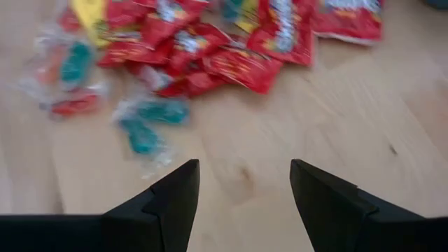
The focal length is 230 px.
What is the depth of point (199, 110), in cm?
22.1
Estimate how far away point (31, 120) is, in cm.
23.1
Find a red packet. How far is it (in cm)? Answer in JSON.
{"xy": [346, 20], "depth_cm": 22.4}
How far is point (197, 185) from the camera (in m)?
0.096
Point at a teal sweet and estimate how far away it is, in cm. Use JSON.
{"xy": [77, 63], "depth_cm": 23.6}
